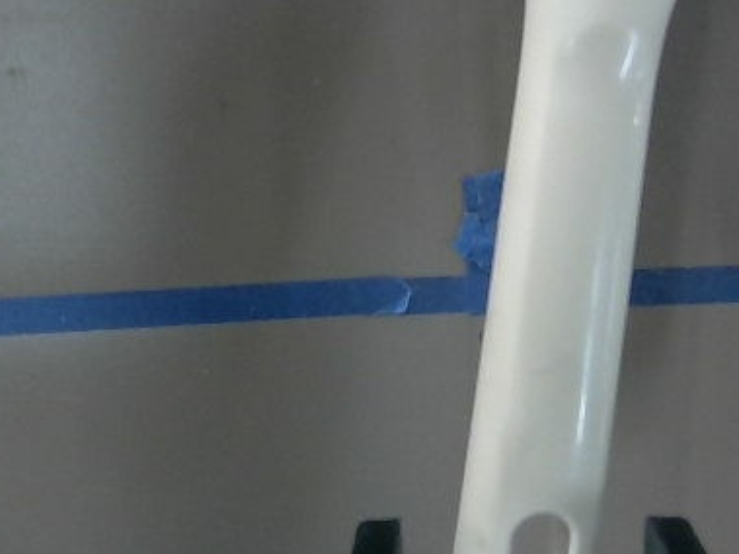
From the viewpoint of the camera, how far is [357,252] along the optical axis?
22.1 centimetres

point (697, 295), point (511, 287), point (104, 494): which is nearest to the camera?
point (511, 287)

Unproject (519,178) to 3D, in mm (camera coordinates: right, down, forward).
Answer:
(25, -16, 149)

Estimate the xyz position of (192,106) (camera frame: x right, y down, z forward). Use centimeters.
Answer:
(-4.1, -3.9, 21.2)

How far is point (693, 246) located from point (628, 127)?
3.16 inches

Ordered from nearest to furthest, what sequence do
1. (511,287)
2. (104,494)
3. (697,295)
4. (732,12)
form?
1. (511,287)
2. (732,12)
3. (697,295)
4. (104,494)

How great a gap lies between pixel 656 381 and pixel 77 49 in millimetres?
161

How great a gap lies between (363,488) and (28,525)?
0.299 ft

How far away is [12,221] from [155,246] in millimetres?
34

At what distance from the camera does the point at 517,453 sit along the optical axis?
15.1 centimetres

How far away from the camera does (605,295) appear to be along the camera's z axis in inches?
5.86

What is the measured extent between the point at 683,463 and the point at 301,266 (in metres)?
0.113

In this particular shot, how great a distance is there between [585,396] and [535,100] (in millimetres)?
50

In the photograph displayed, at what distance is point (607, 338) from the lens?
150mm

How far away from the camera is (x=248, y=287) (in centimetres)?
22.7

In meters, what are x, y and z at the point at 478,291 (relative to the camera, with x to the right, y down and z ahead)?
(0.027, 0.004, 0.222)

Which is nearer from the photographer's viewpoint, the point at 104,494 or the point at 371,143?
the point at 371,143

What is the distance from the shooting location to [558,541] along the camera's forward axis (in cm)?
15.9

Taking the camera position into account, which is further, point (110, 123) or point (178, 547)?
point (178, 547)

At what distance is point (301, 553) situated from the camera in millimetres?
252

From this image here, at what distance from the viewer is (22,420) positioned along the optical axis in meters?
0.243

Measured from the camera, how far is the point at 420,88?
20.7 cm

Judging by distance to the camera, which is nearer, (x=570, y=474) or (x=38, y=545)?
(x=570, y=474)
